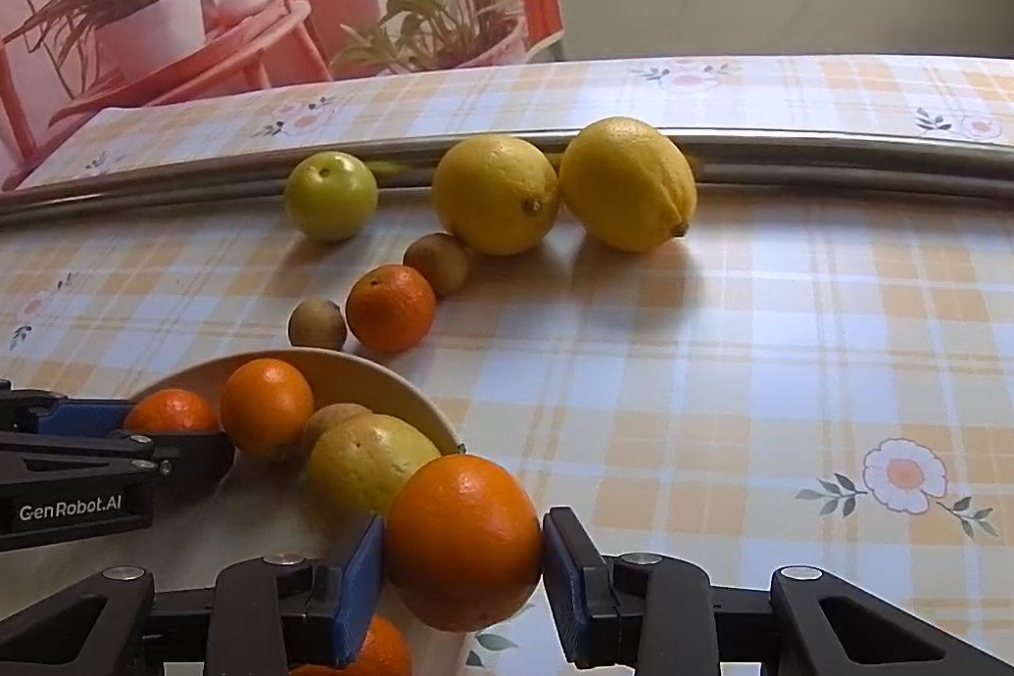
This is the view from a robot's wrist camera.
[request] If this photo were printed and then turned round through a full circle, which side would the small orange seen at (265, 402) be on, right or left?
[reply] left
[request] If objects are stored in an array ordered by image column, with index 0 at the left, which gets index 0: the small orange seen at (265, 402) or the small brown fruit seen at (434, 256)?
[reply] the small orange
